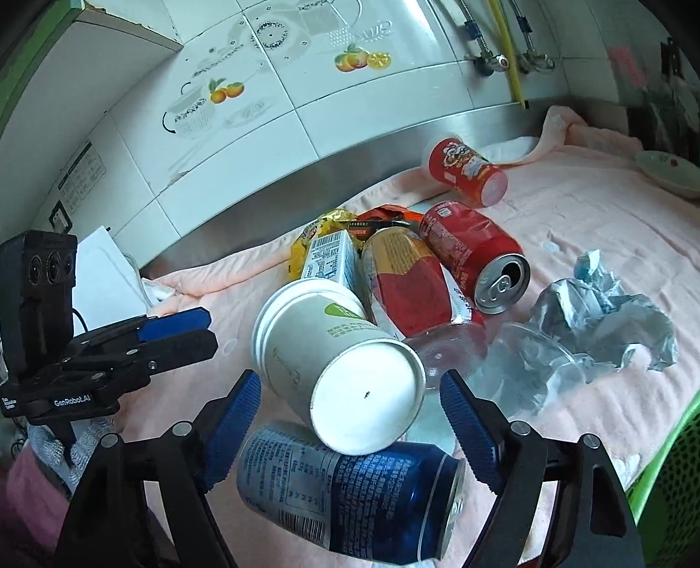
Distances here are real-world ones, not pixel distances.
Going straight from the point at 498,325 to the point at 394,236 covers 11.5 centimetres.
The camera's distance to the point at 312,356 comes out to 10.7 centimetres.
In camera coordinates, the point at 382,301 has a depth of 18.1 centimetres.
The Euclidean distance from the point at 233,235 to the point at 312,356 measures 45.9 centimetres.
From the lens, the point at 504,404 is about 11.4 centimetres away.
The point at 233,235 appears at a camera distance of 49.7 centimetres.
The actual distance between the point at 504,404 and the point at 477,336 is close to 4.4 centimetres.
